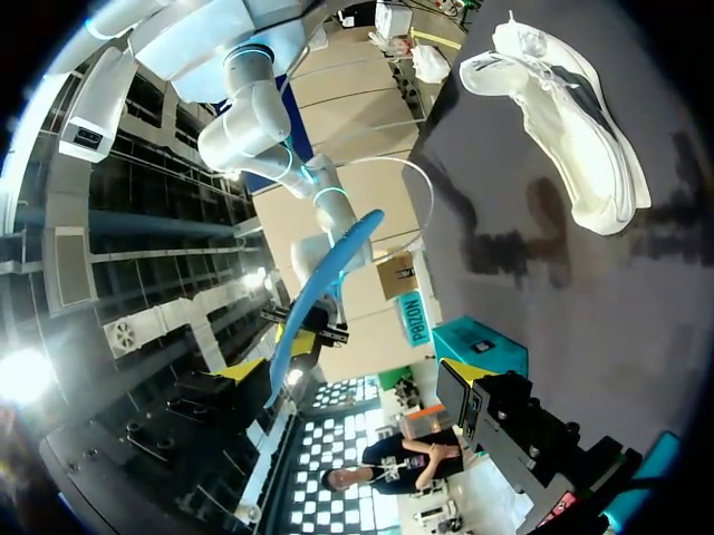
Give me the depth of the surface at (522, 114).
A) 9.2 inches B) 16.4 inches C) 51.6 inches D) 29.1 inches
A
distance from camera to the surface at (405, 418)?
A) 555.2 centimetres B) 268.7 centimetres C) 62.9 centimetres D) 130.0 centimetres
B
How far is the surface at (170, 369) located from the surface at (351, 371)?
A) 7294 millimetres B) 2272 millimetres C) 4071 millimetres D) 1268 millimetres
C
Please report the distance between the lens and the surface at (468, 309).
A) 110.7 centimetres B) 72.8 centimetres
B
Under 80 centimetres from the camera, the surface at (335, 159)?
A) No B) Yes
A
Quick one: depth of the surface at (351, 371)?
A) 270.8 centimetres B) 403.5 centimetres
A
